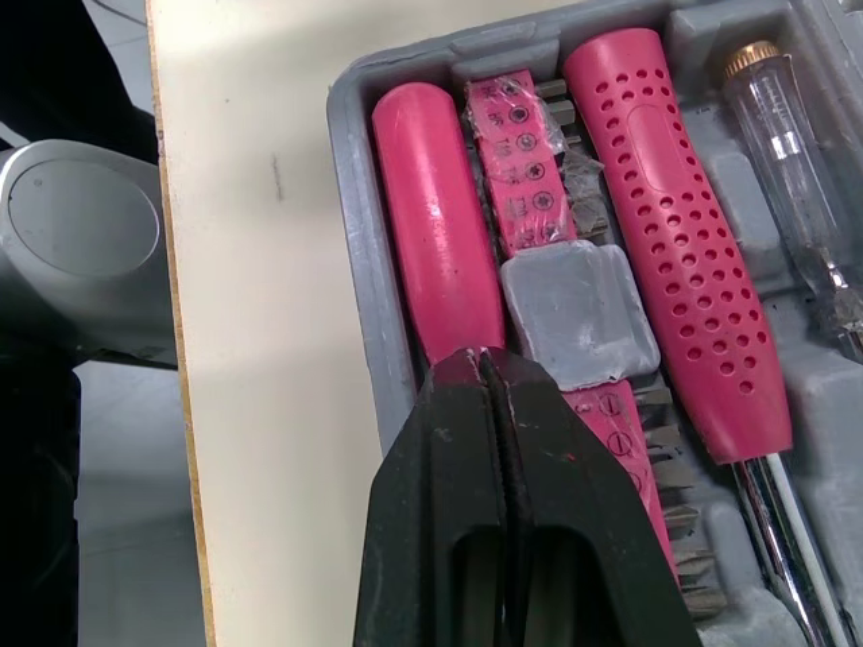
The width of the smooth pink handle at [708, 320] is 2.0 centimeters.
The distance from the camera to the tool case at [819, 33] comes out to 10.8 centimeters.
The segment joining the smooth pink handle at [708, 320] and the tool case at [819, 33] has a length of 6.6 centimeters.
